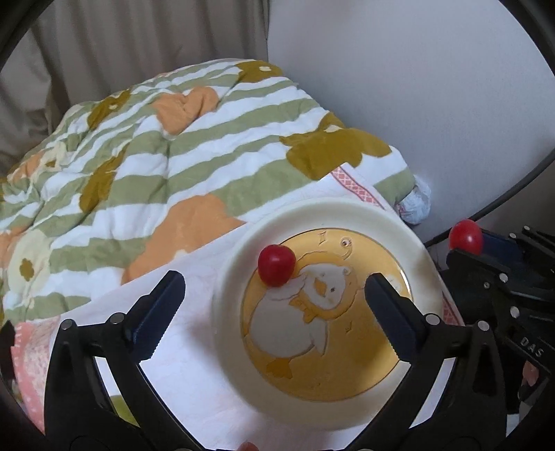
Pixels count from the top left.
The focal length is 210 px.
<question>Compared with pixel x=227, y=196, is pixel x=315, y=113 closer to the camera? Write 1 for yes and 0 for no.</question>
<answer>0</answer>
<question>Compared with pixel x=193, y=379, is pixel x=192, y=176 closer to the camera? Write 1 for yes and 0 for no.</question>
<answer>0</answer>
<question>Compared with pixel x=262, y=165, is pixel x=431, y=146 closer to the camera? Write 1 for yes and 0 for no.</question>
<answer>0</answer>
